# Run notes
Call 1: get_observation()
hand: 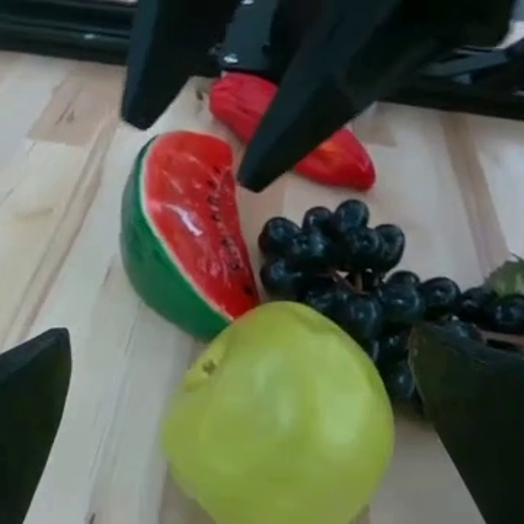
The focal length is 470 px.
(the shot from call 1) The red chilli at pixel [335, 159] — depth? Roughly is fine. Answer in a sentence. From the lens, the red chilli at pixel [335, 159] is about 284 mm away.
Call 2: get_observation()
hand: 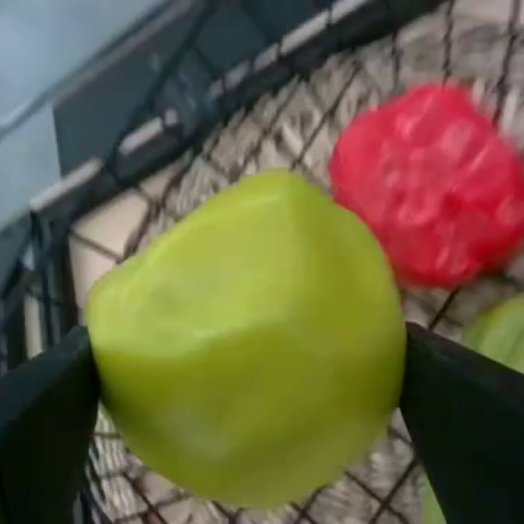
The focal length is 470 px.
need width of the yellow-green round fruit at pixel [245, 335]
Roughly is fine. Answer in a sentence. The yellow-green round fruit at pixel [245, 335] is approximately 71 mm in width.
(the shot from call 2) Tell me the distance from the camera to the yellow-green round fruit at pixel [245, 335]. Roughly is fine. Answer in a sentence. The camera is separated from the yellow-green round fruit at pixel [245, 335] by 87 mm.
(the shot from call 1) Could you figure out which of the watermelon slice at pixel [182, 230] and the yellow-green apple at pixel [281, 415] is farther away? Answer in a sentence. Of the watermelon slice at pixel [182, 230] and the yellow-green apple at pixel [281, 415], the one farther from the camera is the watermelon slice.
